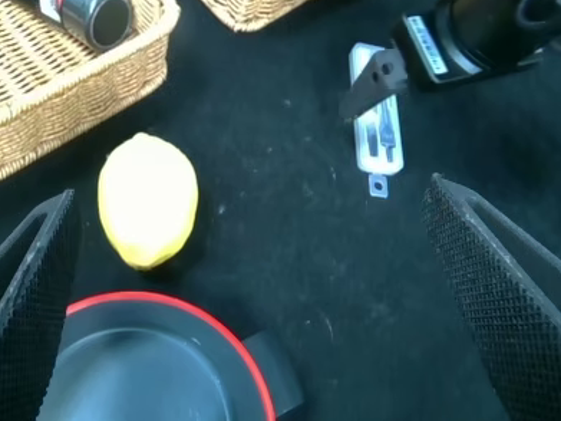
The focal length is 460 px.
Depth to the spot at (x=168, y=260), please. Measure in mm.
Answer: about 313 millimetres
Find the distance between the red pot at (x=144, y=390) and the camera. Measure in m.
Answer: about 0.277 metres
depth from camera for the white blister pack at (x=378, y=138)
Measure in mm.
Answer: about 408 millimetres
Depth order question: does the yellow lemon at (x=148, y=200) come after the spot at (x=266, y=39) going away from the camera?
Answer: no
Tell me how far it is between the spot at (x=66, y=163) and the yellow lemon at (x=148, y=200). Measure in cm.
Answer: about 9.0 centimetres
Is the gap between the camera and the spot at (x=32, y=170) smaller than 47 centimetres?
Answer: yes
